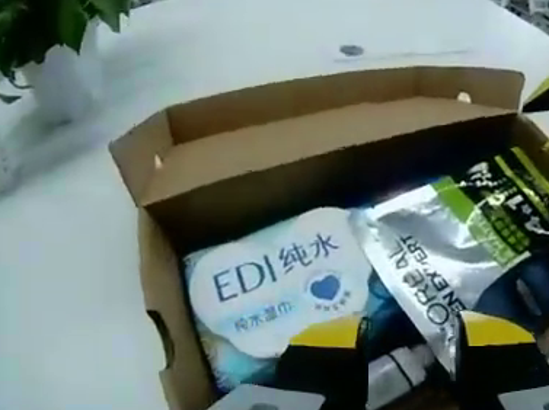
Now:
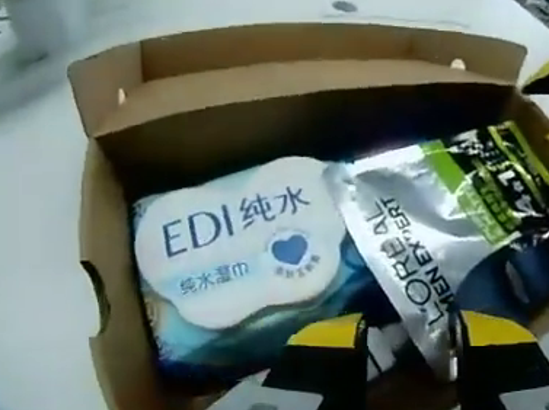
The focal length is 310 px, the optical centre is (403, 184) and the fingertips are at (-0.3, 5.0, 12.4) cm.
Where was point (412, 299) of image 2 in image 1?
[433, 321]
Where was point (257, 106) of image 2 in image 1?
[284, 167]
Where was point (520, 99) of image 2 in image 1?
[521, 121]
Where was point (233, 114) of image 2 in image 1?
[265, 175]
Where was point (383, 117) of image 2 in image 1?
[400, 159]
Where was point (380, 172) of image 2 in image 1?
[399, 213]
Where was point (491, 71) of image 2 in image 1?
[494, 101]
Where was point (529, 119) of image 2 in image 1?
[530, 139]
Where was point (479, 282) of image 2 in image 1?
[492, 300]
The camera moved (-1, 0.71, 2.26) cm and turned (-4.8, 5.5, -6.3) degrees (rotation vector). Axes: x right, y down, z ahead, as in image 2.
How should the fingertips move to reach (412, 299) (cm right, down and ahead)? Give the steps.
Match in image 1: (433, 321)
Lens distortion: small
With the camera's turn undone = (433, 321) rotated by (4.8, -5.5, 6.3) degrees = (389, 291)
Shift in x = 389 - 412 = -23 px
Pixels from centre = 389 - 403 = -14 px
Depth = (focal length * move right - pixels from centre * move ahead) / shift = (310 * (-1) - (-14) * 2.26) / (-23) = (-310 - (-31.64)) / (-23) = -278.36 / (-23) = 12.1 cm
Right of the camera: about 0.4 cm
Down from the camera: about 4.7 cm
Offset = (right, down, depth) - fingertips = (0.4, 4.7, 12.1) - (-0.3, 5.0, 12.4) = (0.7, -0.3, -0.3) cm
Between the fingers? yes
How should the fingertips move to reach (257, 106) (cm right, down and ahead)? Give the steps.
Match in image 1: (284, 167)
Lens distortion: too large to triangulate
Depth by eye: about 13.8 cm
Right of the camera: about -7.3 cm
Down from the camera: about -3.9 cm
Offset = (right, down, depth) - fingertips = (-7.3, -3.9, 13.8) - (-0.3, 5.0, 12.4) = (-7.0, -8.9, 1.4) cm
Between the fingers? no
